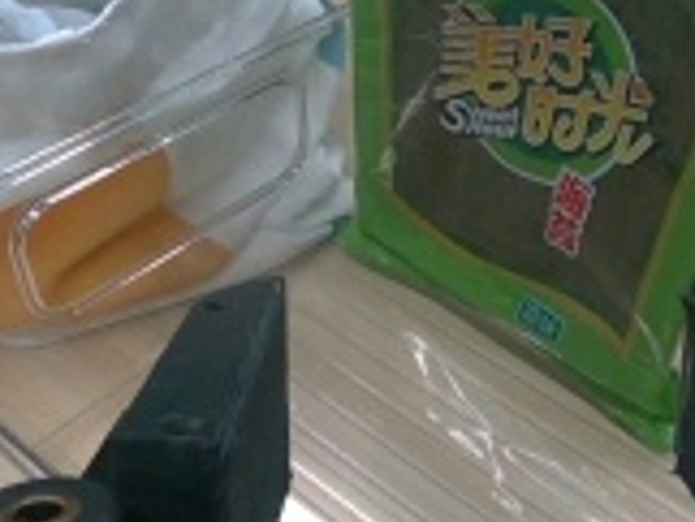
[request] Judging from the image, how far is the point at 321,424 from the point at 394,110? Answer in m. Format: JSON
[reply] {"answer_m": 0.083}
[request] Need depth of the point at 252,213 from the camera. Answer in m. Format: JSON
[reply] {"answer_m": 0.272}
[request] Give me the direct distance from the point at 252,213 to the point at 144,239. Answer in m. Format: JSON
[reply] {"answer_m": 0.033}
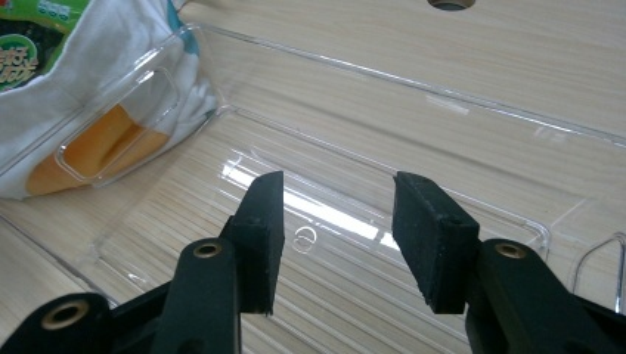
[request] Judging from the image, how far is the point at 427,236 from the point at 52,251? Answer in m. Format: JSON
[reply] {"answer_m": 0.249}
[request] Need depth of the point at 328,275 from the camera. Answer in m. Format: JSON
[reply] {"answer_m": 0.189}
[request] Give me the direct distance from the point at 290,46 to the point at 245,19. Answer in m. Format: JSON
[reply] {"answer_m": 0.078}
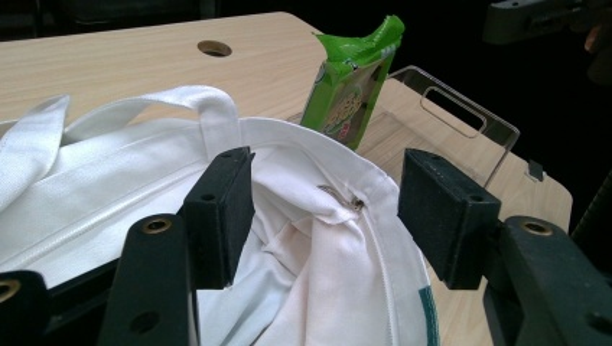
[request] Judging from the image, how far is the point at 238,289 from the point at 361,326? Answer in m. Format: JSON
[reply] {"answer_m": 0.081}
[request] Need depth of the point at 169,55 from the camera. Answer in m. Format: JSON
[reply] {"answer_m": 0.410}
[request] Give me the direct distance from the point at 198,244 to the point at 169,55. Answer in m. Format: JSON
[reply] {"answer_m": 0.403}
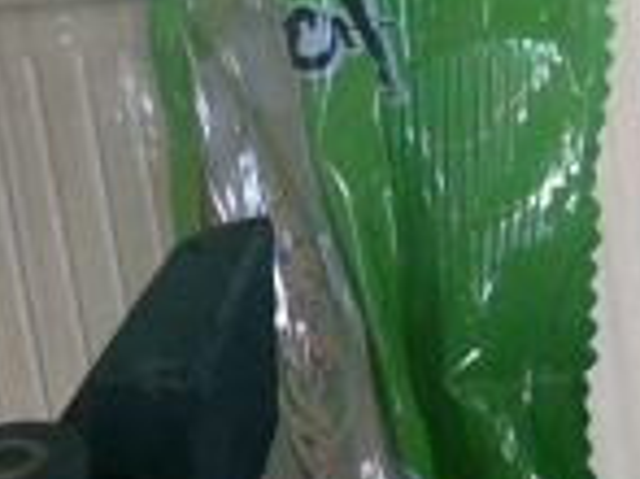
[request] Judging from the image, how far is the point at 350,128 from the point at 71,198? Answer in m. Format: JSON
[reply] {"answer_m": 0.138}
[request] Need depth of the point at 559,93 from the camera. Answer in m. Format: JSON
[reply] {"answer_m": 0.088}
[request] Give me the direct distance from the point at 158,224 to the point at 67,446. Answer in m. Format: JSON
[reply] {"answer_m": 0.158}
